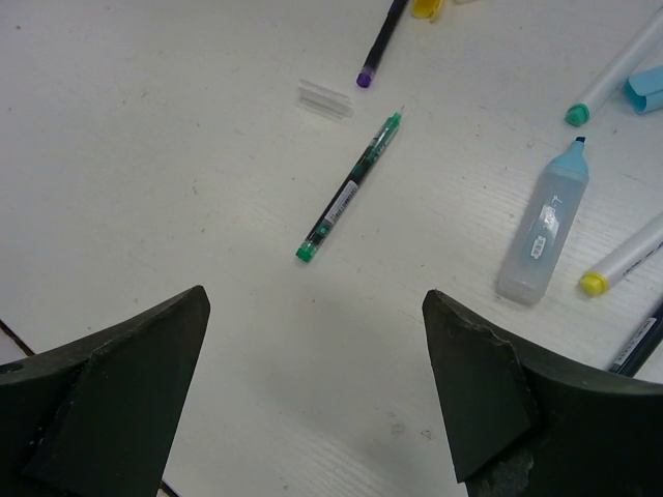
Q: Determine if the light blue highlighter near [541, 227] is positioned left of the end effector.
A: no
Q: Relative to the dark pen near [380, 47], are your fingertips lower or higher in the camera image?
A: lower
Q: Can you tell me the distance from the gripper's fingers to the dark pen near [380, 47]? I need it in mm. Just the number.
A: 218
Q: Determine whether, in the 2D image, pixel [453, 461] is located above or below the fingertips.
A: below
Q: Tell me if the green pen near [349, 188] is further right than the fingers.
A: yes
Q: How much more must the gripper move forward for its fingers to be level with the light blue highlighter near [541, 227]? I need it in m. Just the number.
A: 0.07
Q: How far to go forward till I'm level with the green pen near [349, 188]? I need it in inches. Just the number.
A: 4
